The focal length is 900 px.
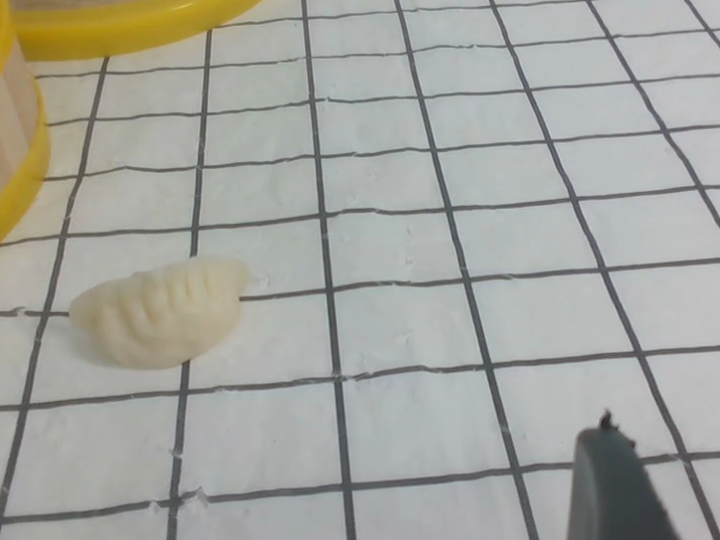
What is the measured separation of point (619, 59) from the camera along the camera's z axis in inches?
16.04

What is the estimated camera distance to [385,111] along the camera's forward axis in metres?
0.383

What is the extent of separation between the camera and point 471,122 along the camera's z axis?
0.375 metres

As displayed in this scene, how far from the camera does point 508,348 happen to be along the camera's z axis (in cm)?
28.2

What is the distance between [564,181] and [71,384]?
191 millimetres

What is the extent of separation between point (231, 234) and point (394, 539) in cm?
13.8

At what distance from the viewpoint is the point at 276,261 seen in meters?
0.317

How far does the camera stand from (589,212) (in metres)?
0.328

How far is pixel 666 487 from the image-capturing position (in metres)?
0.243

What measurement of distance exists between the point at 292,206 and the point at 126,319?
8.6 centimetres

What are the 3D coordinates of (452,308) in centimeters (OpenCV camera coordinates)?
(3.1, 1.3, 29.6)

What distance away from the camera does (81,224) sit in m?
0.338

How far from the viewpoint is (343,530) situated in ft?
0.779

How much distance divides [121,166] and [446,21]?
17.5 cm

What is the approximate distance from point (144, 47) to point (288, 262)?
0.174 meters

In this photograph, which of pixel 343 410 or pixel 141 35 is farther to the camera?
pixel 141 35

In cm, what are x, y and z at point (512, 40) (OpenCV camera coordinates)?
(7.1, -10.7, 42.3)

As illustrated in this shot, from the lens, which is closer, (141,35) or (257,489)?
(257,489)

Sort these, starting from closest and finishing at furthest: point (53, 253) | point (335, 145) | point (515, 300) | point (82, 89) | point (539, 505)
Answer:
point (539, 505) → point (515, 300) → point (53, 253) → point (335, 145) → point (82, 89)

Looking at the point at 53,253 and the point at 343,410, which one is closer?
the point at 343,410

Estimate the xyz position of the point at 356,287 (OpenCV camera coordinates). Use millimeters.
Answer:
(-1, 6, 305)

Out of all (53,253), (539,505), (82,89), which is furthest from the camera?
(82,89)

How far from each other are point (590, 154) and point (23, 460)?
23.2cm
